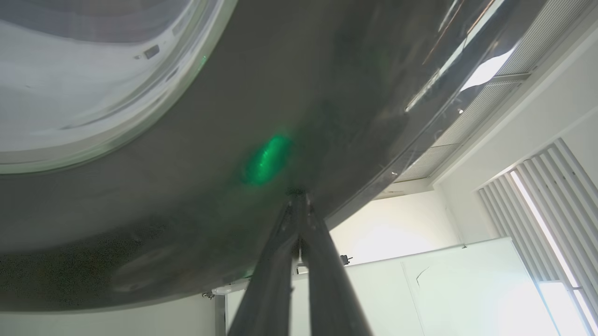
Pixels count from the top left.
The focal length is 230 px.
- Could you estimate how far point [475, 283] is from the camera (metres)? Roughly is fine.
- approximately 1.3 m
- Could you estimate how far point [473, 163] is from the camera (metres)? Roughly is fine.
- approximately 2.3 m
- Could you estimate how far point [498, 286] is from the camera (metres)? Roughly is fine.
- approximately 1.3 m
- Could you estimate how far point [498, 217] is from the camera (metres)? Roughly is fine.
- approximately 2.1 m
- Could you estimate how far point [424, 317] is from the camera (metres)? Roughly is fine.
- approximately 1.3 m
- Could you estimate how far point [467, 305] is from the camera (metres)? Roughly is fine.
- approximately 1.3 m
